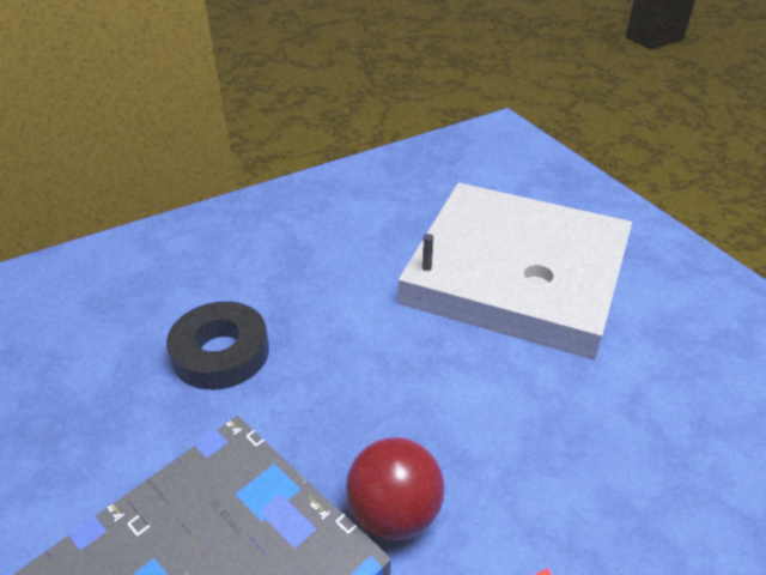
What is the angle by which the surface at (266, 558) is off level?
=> Approx. 0 deg
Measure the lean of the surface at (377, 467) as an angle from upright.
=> Approx. 68 deg
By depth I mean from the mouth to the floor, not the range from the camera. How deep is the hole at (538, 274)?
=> Approx. 1.2 cm
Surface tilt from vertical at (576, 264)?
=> Approx. 90 deg
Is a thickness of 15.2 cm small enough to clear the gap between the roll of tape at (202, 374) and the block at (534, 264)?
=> No
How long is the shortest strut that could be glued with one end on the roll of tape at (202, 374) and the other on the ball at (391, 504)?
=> Approx. 11.9 cm
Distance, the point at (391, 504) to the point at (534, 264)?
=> Approx. 25.0 cm
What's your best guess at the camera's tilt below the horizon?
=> Approx. 42 deg
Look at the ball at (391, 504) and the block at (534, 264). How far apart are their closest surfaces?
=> Approx. 14.2 cm
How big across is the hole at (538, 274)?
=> Approx. 2.3 cm
